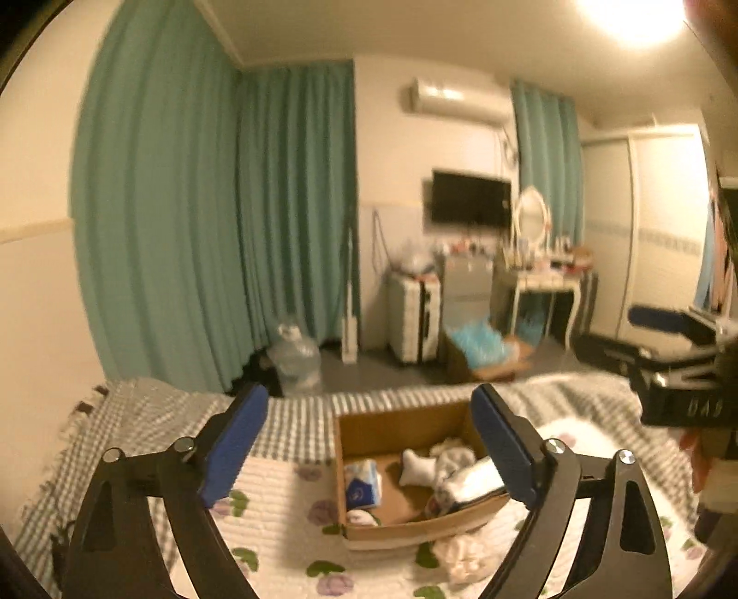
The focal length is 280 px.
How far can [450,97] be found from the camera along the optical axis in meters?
1.63

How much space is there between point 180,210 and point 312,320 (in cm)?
133.3

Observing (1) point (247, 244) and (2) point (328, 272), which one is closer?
(1) point (247, 244)

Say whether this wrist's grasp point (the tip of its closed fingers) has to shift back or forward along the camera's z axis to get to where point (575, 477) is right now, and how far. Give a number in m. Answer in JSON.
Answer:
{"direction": "back", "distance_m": 0.077}

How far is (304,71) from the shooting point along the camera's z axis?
1.62 meters

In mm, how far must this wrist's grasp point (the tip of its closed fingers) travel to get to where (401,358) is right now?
1858

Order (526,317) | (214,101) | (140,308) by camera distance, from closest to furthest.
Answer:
1. (140,308)
2. (214,101)
3. (526,317)

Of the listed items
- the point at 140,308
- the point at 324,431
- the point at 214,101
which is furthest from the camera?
the point at 214,101

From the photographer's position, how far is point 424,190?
1977 mm

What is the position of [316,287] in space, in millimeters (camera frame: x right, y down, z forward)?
(-385, -174, 2110)

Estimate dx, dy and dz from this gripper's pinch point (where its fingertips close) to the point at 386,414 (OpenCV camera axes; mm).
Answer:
(26, 113, 257)

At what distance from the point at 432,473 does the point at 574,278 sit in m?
2.27

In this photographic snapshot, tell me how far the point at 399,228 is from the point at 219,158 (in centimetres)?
136.2

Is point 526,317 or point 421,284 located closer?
point 421,284

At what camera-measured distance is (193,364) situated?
46.05 inches

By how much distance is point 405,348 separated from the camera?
1.90 metres

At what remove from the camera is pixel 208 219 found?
1.36 meters

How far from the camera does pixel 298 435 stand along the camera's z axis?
18.01 inches

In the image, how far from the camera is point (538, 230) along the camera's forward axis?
82.52 inches

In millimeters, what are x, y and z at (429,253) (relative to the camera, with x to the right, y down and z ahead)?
(429, -397, 1933)

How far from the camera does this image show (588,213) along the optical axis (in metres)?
2.05

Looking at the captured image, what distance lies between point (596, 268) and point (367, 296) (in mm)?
2183

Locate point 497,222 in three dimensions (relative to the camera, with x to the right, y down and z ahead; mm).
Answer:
(1042, -711, 2055)

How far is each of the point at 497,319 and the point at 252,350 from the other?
6.348ft

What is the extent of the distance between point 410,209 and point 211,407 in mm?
1887

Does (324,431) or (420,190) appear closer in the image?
(324,431)

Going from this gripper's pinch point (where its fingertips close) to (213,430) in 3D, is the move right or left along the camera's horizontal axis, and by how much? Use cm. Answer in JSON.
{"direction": "left", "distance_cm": 4.9}
